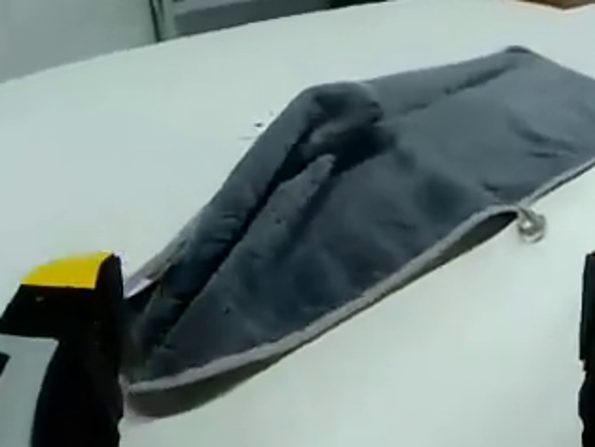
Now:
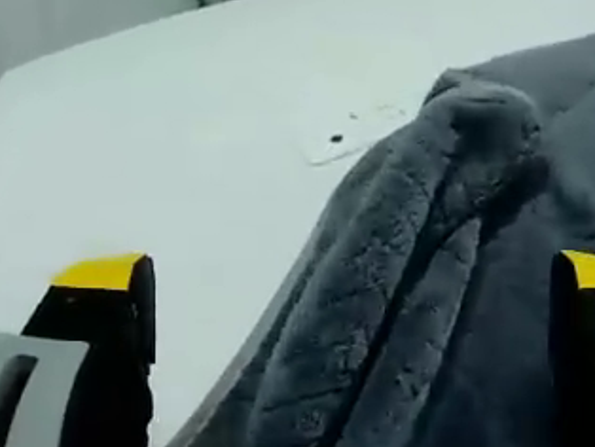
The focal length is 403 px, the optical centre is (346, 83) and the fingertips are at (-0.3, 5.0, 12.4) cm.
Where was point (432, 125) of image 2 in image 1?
[305, 101]
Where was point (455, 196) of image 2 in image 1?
[314, 141]
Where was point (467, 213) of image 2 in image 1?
[321, 150]
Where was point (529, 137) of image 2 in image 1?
[369, 110]
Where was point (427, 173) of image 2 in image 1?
[294, 129]
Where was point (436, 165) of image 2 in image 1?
[301, 124]
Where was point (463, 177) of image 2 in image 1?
[321, 130]
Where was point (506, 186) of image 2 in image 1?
[354, 138]
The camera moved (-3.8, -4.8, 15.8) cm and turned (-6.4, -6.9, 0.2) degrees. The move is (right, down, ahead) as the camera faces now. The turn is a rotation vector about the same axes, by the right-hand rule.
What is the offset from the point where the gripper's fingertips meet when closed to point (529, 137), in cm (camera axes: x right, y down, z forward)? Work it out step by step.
Same point in image 1: (369, 110)
Lens distortion: too large to triangulate
Depth ≈ 21.2 cm
Right of the camera ≈ 10.5 cm
Down from the camera ≈ 3.1 cm
From the fingertips = (right, down, depth) - fingertips = (10.5, 3.1, 21.2) - (-0.3, 5.0, 12.4) = (10.8, -1.9, 8.8) cm
Between the fingers? no
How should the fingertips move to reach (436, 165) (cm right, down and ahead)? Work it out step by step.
Same point in image 1: (301, 124)
Lens distortion: small
Without the rotation = (301, 124) rotated by (6.4, 6.9, -0.2) degrees = (350, 79)
Parallax in x = 350 - 436 = -86 px
Pixels from centre = 350 - 346 = 4 px
Depth = (focal length × move right - pixels from centre × move ahead) / parallax = (403 × (-3.8) - 4 × 15.8) / (-86) = (-1531.4 - 63.2) / (-86) = -1594.6 / (-86) = 18.5 cm
Right of the camera ≈ 4.3 cm
Down from the camera ≈ 3.9 cm
From the fingertips = (right, down, depth) - fingertips = (4.3, 3.9, 18.5) - (-0.3, 5.0, 12.4) = (4.6, -1.1, 6.1) cm
Between the fingers? no
